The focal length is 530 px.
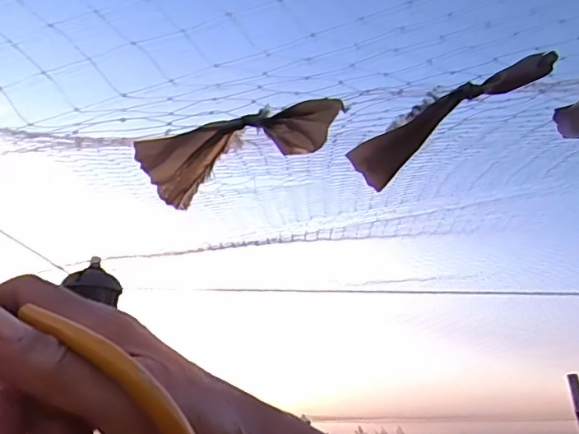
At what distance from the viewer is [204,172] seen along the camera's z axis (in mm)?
270

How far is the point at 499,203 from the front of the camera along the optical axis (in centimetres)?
73.7

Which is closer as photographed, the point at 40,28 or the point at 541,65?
the point at 40,28

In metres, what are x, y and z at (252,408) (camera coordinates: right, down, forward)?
(-0.015, 0.080, 0.221)

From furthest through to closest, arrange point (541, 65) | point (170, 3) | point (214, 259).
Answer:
point (214, 259)
point (541, 65)
point (170, 3)

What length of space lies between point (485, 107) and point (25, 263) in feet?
2.966

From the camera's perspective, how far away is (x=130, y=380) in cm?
18.3

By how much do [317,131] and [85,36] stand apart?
0.108 m

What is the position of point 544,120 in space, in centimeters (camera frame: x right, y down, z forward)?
(17.9, -6.8, 37.2)

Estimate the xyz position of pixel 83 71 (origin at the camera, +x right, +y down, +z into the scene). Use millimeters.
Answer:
(-90, -63, 231)

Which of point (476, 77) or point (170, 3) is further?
point (476, 77)

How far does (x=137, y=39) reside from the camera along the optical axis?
22.6cm

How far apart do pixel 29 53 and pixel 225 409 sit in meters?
0.174

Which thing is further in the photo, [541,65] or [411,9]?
[541,65]

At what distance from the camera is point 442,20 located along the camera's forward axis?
237mm

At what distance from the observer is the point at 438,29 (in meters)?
0.240

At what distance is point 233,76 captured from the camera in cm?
23.7

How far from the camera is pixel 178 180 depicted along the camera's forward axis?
0.876 ft

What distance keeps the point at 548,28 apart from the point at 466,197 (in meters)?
0.477

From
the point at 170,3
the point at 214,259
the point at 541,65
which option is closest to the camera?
the point at 170,3

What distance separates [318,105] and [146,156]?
91 millimetres

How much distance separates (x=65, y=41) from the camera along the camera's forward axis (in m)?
0.229

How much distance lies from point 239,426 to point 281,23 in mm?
168
